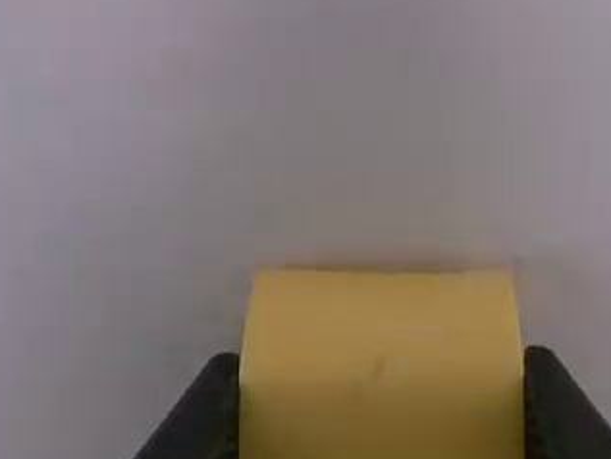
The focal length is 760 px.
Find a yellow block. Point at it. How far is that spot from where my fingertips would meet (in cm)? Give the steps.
Where the fingertips would meet: at (385, 396), depth ≈ 9.5 cm
Yellow block: at (380, 378), depth ≈ 7.7 cm
Ahead = object depth - fingertip depth = 7.7 - 9.5 = -1.8 cm
Right of the fingertips ≈ -0.1 cm
Down from the fingertips ≈ -0.8 cm
Distance = √(ahead² + right² + down²) = √((-1.8)² + (-0.1)² + (-0.8)²) = 2.0 cm
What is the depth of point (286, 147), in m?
0.095
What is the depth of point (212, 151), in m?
0.094
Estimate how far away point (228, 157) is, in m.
0.094
